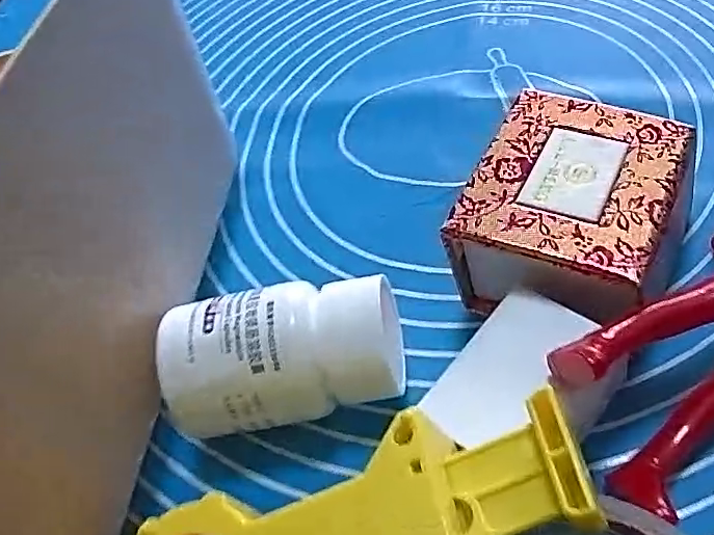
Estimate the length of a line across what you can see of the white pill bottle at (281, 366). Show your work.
Actual span: about 3.5 cm
Endpoints: (268, 287), (291, 425)
Span in the image = sqrt((291 - 268)^2 + (425 - 287)^2) = 140 px
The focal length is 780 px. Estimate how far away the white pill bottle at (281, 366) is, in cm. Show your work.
Depth = focal length * actual span / span in the image = 780 * 3.5 / 140 = 19.5 cm
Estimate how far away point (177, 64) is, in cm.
20.6
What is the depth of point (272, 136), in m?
0.278
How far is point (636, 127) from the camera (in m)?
0.198
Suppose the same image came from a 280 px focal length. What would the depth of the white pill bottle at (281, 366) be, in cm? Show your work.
Depth = focal length * actual span / span in the image = 280 * 3.5 / 140 = 7.0 cm
